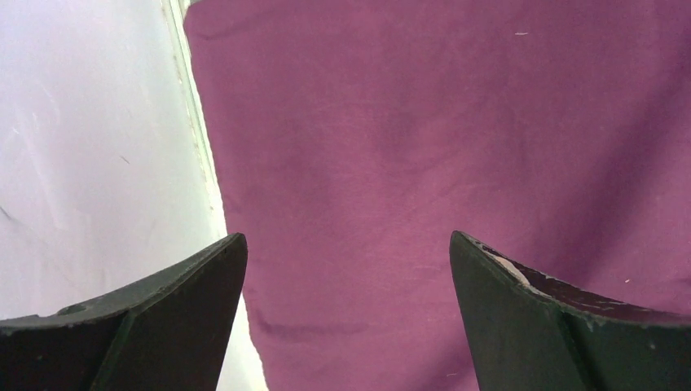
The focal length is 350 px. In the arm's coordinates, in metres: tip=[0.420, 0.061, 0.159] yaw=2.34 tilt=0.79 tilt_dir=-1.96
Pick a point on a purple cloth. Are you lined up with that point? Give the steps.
Purple cloth: pixel (415, 120)
Going straight down, the gripper lands at: (414, 190)
Gap right in the picture ≈ 0.000 m
Gap up in the picture ≈ 0.054 m
Picture right, in the arm's axes = (cos(yaw), sin(yaw)) = (cos(2.34), sin(2.34)) = (-0.696, 0.718)
Picture up, in the arm's axes = (-sin(yaw), cos(yaw)) = (-0.718, -0.696)
Move = gap right × picture right + gap up × picture up = 0.000 × (-0.696, 0.718) + 0.054 × (-0.718, -0.696) = (-0.039, -0.038) m
Target = tip + move = (0.420, 0.061) + (-0.039, -0.038) = (0.381, 0.023) m
Distance to move = √((-0.039)² + (-0.038)²) = 0.054 m
Lined up (within 0.02 m)? 0.054 ≥ 0.02, so no
